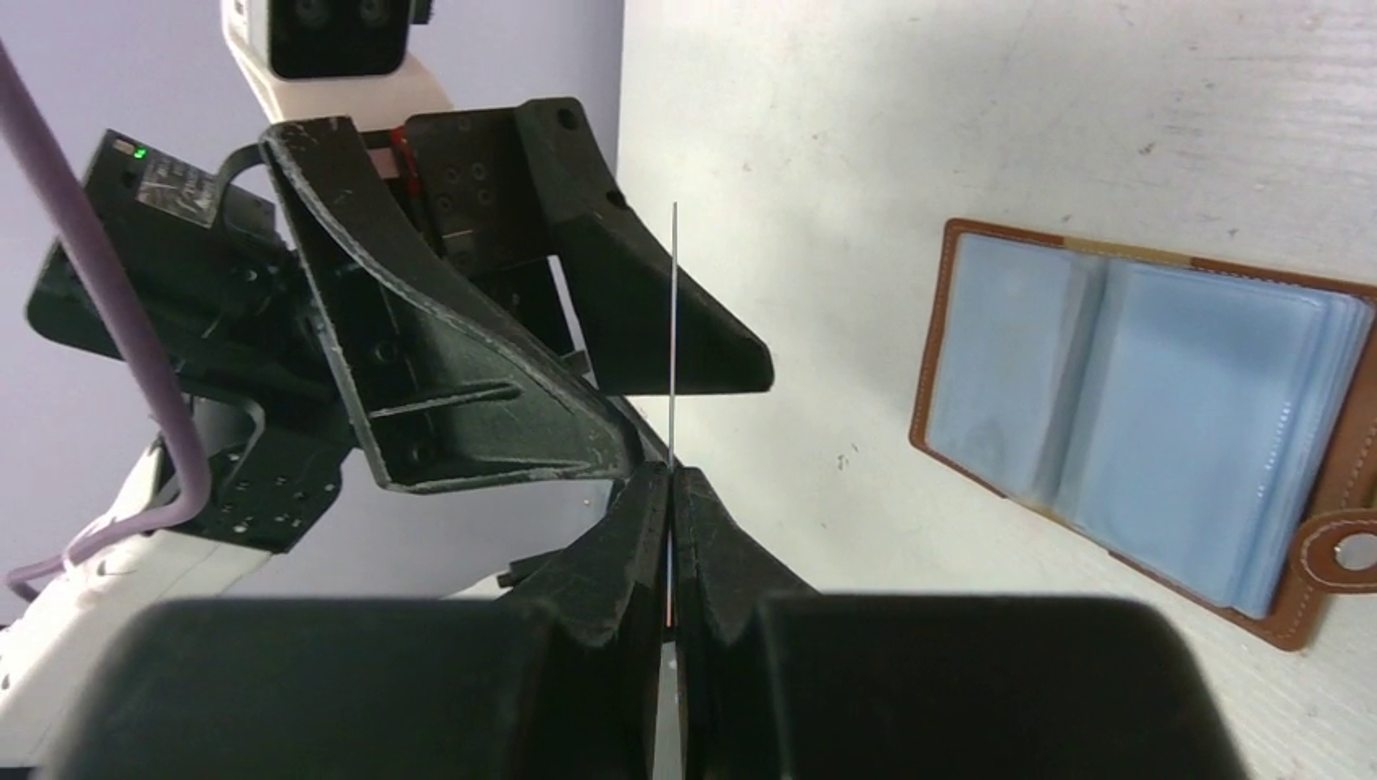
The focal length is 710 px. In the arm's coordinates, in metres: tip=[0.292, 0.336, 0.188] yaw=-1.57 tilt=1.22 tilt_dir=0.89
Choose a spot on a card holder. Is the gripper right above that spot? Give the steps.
Card holder: at (1150, 381)
Going straight down, the gripper lands at: (1163, 393)
Gap right in the image ≈ -0.005 m
Gap up in the image ≈ 0.003 m
Image right, in the arm's axes = (cos(yaw), sin(yaw)) = (cos(-1.57), sin(-1.57)) = (0.001, -1.000)
Image up, in the arm's axes = (-sin(yaw), cos(yaw)) = (1.000, 0.001)
Move = gap right × image right + gap up × image up = -0.005 × (0.001, -1.000) + 0.003 × (1.000, 0.001) = (0.003, 0.005) m
Goal = tip + move = (0.292, 0.336) + (0.003, 0.005) = (0.295, 0.341) m
Length of the move = √(0.003² + 0.005²) = 0.006 m
Lined up (within 0.02 m)? 0.006 < 0.02, so yes
